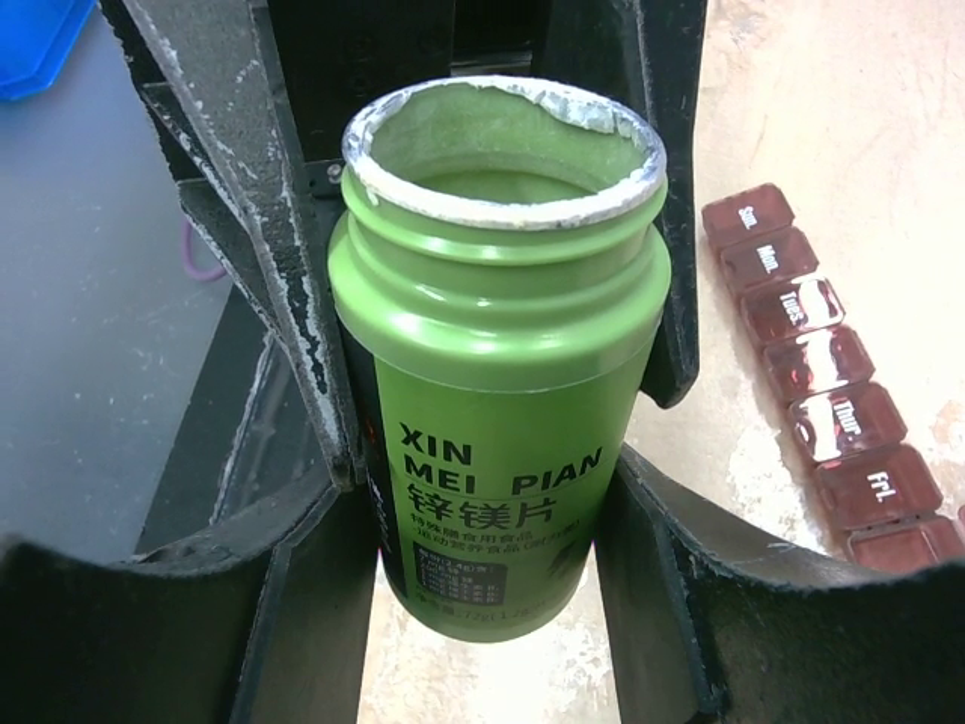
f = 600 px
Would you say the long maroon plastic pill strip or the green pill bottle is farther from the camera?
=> the long maroon plastic pill strip
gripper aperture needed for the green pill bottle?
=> 4.0 centimetres
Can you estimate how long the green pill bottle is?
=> 10.4 centimetres
